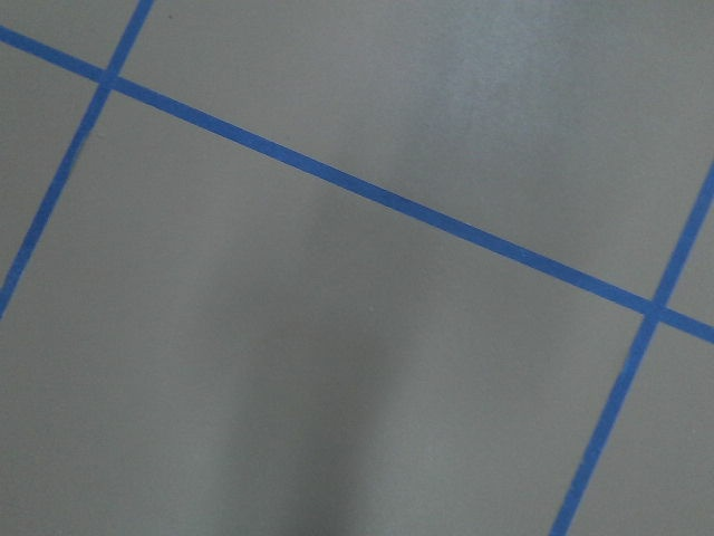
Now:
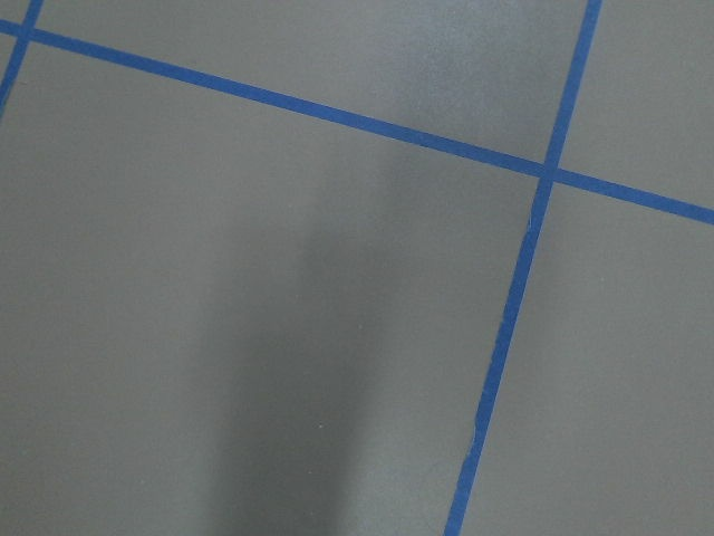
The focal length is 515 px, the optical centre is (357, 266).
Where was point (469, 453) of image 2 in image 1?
out of view
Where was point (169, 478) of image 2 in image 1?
out of view
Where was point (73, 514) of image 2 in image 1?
out of view
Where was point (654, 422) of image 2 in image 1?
out of view
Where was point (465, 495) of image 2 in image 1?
out of view
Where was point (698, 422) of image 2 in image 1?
out of view
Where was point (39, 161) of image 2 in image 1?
[109, 219]
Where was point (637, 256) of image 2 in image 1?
out of view
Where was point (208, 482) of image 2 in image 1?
out of view
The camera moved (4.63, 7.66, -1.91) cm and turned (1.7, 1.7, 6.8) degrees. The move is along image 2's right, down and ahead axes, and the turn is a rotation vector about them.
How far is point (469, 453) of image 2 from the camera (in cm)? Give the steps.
In image 1: out of view, so can't triangulate
Depth by eye ≈ 35.4 cm
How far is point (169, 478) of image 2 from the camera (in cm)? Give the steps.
In image 1: out of view, so can't triangulate
Depth by eye ≈ 36.1 cm
